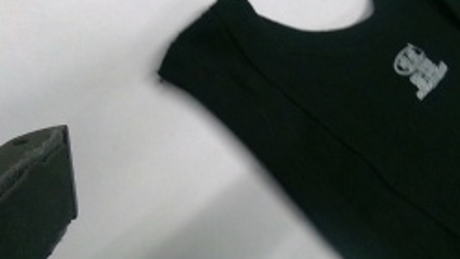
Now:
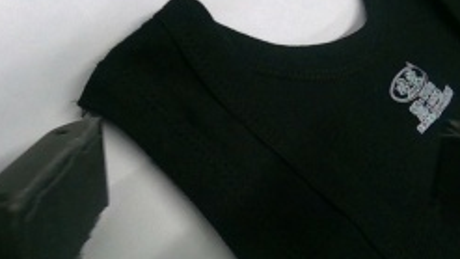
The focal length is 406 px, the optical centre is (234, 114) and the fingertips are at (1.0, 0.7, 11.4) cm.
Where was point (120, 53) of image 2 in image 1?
[186, 36]
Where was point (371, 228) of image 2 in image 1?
[380, 166]
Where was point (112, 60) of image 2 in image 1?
[181, 41]
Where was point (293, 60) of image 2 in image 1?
[316, 42]
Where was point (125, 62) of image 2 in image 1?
[190, 42]
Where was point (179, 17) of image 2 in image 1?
[229, 10]
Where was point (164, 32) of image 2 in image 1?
[219, 21]
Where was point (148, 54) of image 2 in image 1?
[206, 37]
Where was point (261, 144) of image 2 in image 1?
[294, 104]
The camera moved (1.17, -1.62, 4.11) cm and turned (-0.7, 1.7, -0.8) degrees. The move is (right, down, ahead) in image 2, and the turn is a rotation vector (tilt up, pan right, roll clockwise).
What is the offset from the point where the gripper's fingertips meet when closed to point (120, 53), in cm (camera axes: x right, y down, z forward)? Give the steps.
In image 1: (186, 36)
Lens distortion: small
With the camera's turn undone = (186, 36) rotated by (0.7, -1.7, 0.8) degrees = (175, 30)
Disparity in x = 175 − 120 = 55 px
Pixels from centre = 175 − 234 = -59 px
Depth = (focal length × move right − pixels from centre × move ahead) / disparity = (406 × 1.17 − (-59) × 4.11) / 55 = (475.02 − (-242.49)) / 55 = 717.51 / 55 = 13.0 cm
Right of the camera = (x − centre x) × depth / focal length = (120 − 234) × 13.0 / 406 = -3.7 cm
Down from the camera = (y − centre y) × depth / focal length = (53 − 114) × 13.0 / 406 = -2.0 cm
From the fingertips = (right, down, depth) − fingertips = (-3.7, -2.0, 13.0) − (1.0, 0.7, 11.4) = (-4.7, -2.7, 1.6) cm
Between the fingers? no
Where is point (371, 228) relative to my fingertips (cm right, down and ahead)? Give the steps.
In image 1: (380, 166)
Lens distortion: small
With the camera's turn undone = (380, 166) rotated by (0.7, -1.7, 0.8) degrees = (366, 162)
Disparity in y = 162 − 228 = -66 px
Pixels from centre = 162 − 114 = 48 px
Depth = (focal length × move down − pixels from centre × move ahead) / disparity = (406 × (-1.62) − 48 × 4.11) / (-66) = (-657.72 − 197.28) / (-66) = -855 / (-66) = 13.0 cm
Right of the camera = (x − centre x) × depth / focal length = (371 − 234) × 13.0 / 406 = 4.4 cm
Down from the camera = (y − centre y) × depth / focal length = (228 − 114) × 13.0 / 406 = 3.7 cm
From the fingertips = (right, down, depth) − fingertips = (4.4, 3.7, 13.0) − (1.0, 0.7, 11.4) = (3.4, 3.0, 1.6) cm
Between the fingers? no
